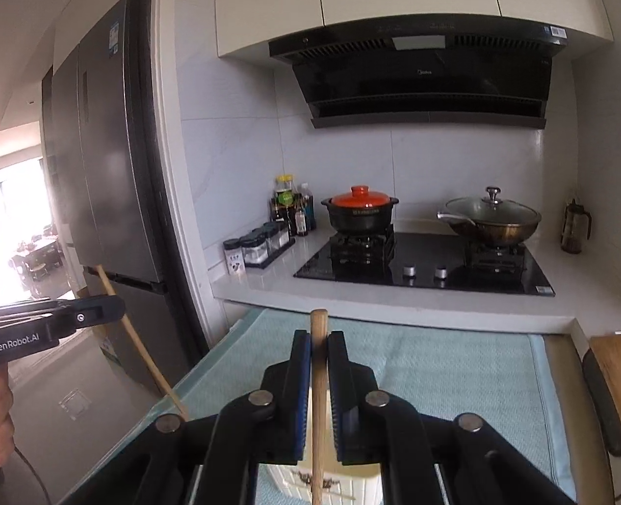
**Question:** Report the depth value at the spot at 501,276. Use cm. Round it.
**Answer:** Somewhere near 73 centimeters.

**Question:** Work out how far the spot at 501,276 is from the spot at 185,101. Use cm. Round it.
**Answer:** 103 centimeters or so.

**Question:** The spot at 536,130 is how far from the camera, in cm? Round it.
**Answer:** Around 83 centimeters.

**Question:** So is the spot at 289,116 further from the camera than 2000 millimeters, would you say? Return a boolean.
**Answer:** False

